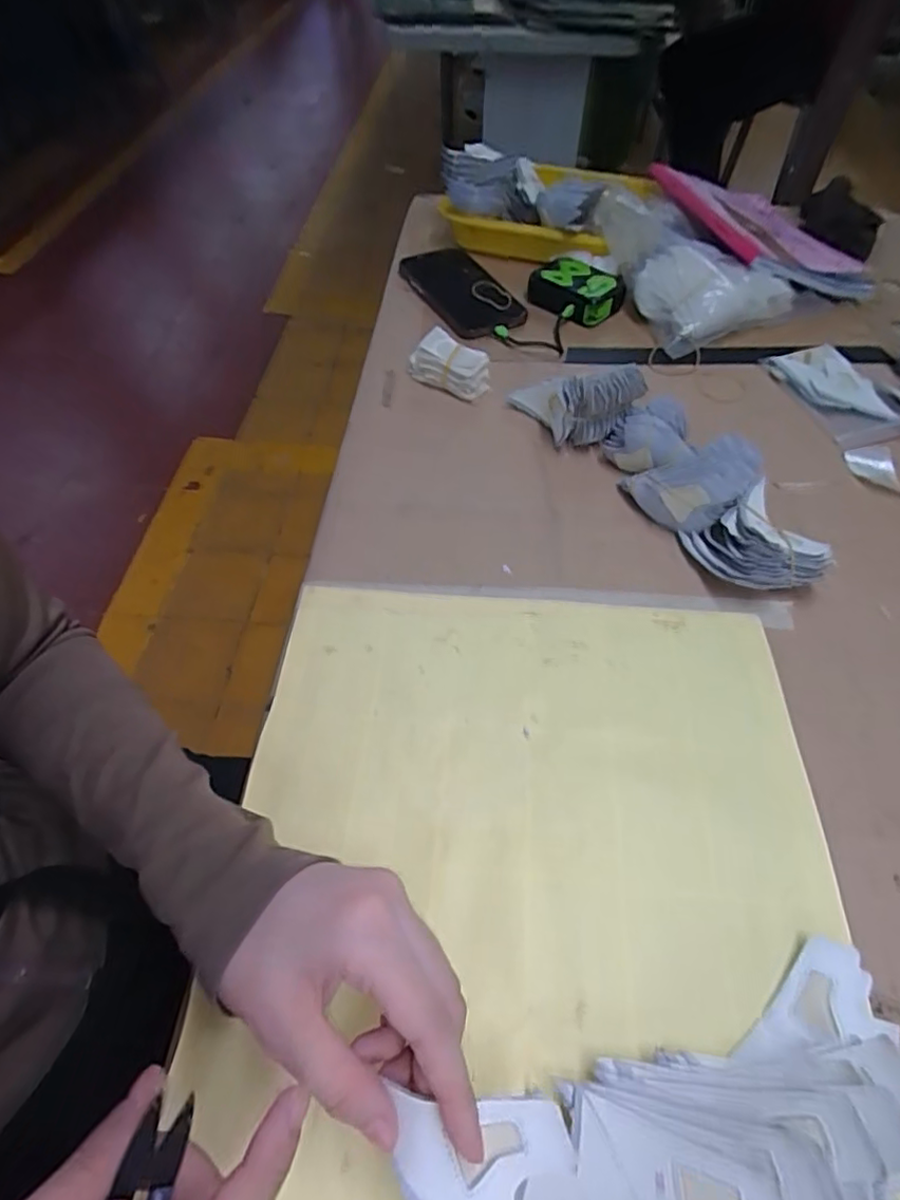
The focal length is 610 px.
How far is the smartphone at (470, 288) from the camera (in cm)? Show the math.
Edges: (408, 256), (492, 335)
Physical size parallel to the image plane ~ 12.4 cm
Size in the image = sqrt((492 - 408)**2 + (335 - 256)**2) = 115 px
Depth = focal length * physical size / size in the image = 610 * 12.4 / 115 = 65.8 cm
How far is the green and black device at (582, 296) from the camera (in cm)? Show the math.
Edges: (531, 272), (619, 310)
Physical size parallel to the image plane ~ 10.1 cm
Size in the image = sqrt((619 - 531)**2 + (310 - 272)**2) = 96 px
Depth = focal length * physical size / size in the image = 610 * 10.1 / 96 = 64.2 cm
